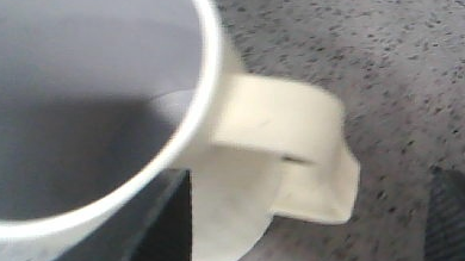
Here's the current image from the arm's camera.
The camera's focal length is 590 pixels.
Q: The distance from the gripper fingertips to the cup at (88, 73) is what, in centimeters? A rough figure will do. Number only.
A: 12
